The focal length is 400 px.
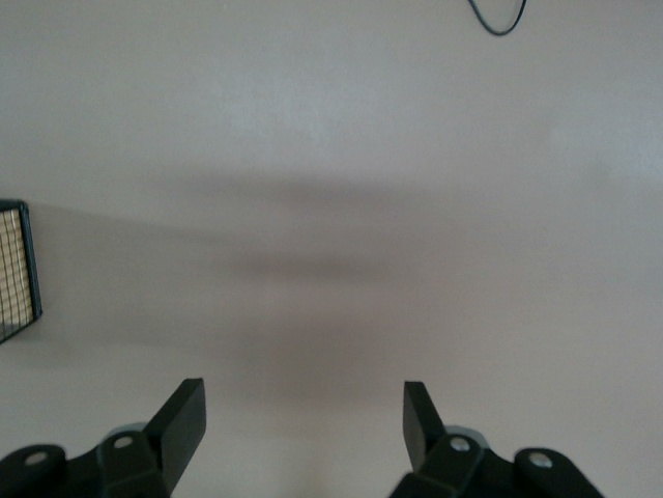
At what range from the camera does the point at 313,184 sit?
0.516 meters

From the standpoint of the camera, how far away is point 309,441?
0.618 metres

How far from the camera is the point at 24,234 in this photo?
496 mm

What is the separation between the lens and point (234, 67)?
47.4 centimetres

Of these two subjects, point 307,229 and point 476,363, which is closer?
point 307,229

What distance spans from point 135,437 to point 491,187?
0.518m

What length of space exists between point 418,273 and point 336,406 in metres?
0.237

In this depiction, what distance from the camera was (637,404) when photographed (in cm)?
64.7

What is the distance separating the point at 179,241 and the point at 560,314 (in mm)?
555

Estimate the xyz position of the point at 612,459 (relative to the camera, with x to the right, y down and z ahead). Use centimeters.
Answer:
(47.2, 35.3, 67.3)

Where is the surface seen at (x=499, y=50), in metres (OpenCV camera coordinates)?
(0.205, -0.247, 0.491)

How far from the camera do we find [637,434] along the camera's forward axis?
663 mm

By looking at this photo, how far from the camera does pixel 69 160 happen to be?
487 mm

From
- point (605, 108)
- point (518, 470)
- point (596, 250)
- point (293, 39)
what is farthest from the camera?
point (596, 250)

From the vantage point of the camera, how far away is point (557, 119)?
51.9cm

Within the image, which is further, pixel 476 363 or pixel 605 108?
pixel 476 363

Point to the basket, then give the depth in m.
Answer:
(16, 271), 0.493 m

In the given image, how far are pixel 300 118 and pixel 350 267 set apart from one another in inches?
7.99
